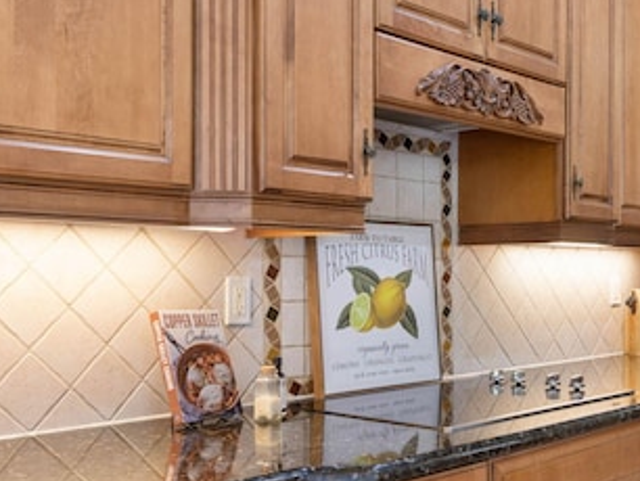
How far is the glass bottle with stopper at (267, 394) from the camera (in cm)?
183.5
